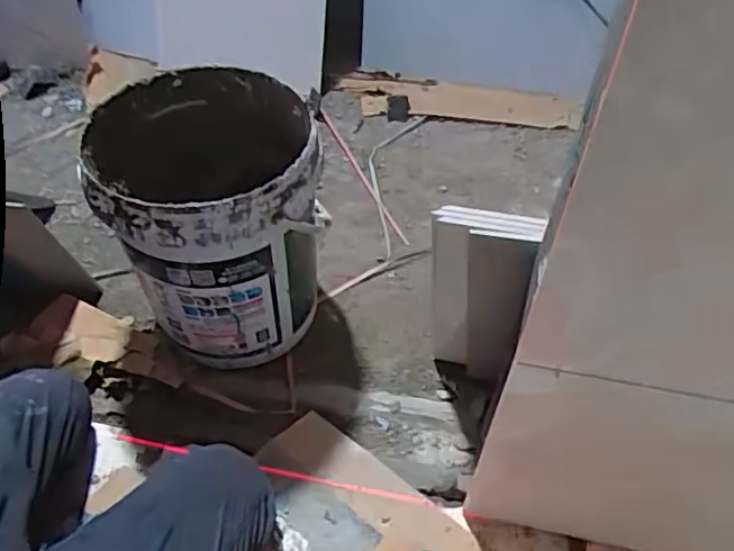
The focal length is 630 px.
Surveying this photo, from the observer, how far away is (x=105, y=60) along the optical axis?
1.507 m

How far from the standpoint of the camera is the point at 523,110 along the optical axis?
1.304 meters

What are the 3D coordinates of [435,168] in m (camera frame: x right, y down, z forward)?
(0.135, -0.212, 1.241)

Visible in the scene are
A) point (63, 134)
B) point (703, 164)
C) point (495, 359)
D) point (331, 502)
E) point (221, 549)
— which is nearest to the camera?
point (703, 164)

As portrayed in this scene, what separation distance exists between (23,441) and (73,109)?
960mm

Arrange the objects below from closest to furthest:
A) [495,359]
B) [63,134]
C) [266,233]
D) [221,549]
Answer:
[221,549], [266,233], [495,359], [63,134]

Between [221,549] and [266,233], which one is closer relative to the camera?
[221,549]

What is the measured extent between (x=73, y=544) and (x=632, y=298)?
26.32 inches

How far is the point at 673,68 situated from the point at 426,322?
0.599 metres

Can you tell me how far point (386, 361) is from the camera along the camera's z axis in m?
1.026

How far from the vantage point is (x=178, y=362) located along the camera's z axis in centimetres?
96.1

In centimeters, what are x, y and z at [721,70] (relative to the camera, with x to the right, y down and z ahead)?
(28.1, -16.3, 49.9)

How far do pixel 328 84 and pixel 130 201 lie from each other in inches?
30.84

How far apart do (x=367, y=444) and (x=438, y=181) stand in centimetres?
55.6

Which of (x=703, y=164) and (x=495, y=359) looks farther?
(x=495, y=359)

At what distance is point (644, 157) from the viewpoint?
610 millimetres

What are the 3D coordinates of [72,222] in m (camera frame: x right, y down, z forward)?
(-0.569, -0.103, 1.216)

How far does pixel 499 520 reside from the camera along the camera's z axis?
2.727ft

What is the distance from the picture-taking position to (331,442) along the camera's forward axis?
883 mm

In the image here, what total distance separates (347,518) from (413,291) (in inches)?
15.72

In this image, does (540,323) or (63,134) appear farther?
(63,134)

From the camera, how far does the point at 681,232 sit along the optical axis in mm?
670

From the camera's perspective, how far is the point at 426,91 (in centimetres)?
133.7
